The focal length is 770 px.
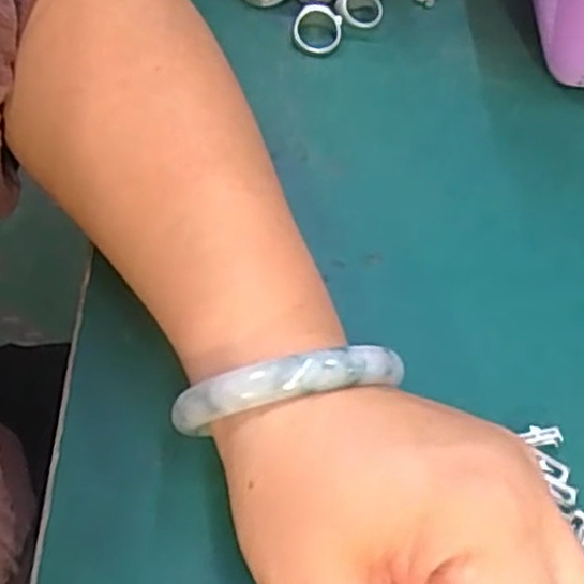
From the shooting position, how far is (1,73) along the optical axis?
0.247 meters

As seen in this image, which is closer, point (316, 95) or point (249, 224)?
point (249, 224)

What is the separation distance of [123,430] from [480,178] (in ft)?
0.590

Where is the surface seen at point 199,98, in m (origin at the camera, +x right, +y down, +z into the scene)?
(-0.031, -0.065, 0.251)

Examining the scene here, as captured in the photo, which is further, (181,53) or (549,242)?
(549,242)

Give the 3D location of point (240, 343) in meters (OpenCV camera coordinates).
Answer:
(-0.014, 0.014, 0.216)

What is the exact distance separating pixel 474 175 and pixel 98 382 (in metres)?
0.178

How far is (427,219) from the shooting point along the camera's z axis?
0.318m

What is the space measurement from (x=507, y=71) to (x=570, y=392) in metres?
0.165

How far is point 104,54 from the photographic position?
0.248 m

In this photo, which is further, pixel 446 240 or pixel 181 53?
pixel 446 240

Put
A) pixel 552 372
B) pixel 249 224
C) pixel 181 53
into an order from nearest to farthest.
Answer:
pixel 249 224
pixel 181 53
pixel 552 372

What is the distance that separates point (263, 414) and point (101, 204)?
0.300 feet

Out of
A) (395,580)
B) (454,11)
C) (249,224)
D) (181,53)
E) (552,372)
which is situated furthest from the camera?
(454,11)

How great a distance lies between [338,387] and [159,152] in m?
0.094

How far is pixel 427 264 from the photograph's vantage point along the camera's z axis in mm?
306

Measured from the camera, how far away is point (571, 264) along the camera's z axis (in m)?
0.312

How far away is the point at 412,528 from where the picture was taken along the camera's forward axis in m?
0.181

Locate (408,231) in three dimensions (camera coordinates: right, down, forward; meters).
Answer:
(0.048, -0.025, 0.314)

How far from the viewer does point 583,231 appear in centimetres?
31.9

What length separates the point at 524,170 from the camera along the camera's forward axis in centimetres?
33.1

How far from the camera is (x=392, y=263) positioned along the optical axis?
30.6 cm

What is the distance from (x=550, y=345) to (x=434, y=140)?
10.3 centimetres
